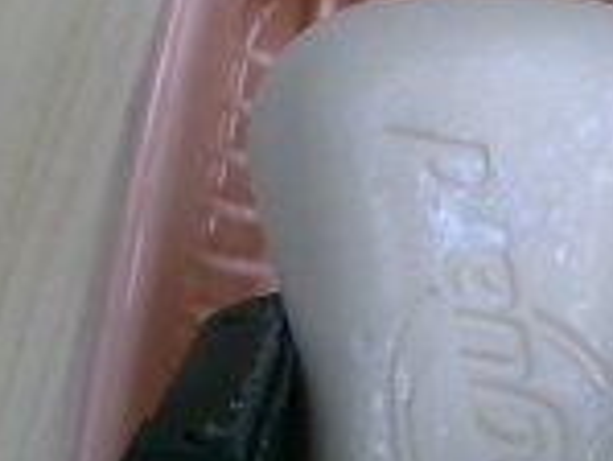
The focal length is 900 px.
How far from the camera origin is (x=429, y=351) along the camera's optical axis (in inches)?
2.93

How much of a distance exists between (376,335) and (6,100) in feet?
0.461

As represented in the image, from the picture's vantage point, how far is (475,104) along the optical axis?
0.261 feet

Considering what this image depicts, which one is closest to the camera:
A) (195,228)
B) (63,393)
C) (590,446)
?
(590,446)

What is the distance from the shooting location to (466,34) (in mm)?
83

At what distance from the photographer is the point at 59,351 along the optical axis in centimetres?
18.1

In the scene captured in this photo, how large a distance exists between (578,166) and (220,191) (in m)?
0.093

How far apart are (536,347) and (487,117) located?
0.068ft

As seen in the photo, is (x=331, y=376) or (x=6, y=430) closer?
(x=331, y=376)

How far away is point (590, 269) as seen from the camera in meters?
0.076

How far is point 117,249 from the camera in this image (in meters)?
0.152

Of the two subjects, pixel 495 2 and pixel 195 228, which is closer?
pixel 495 2

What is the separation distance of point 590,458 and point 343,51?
4.3cm

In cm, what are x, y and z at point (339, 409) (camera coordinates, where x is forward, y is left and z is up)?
(7.6, -0.3, -1.6)

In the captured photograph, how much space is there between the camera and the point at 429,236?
0.252 feet

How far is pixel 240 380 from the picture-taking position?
77 millimetres

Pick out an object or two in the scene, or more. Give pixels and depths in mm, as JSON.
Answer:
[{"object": "pink ribbed soap dish", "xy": [203, 166], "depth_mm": 160}]

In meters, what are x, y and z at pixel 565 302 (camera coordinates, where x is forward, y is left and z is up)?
(0.075, -0.022, -0.006)
